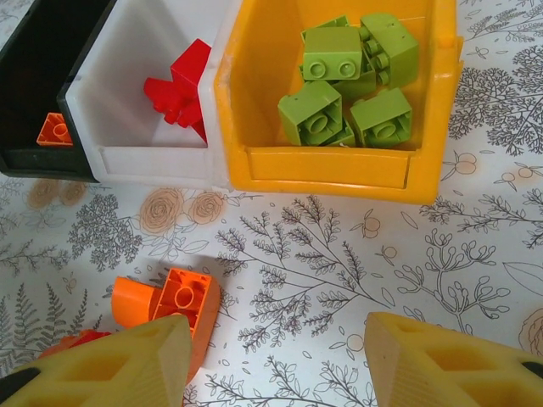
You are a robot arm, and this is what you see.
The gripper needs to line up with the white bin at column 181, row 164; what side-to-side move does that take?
61 mm to the left
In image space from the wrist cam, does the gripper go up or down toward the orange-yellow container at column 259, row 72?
up
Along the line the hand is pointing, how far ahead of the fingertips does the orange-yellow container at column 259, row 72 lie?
158 mm
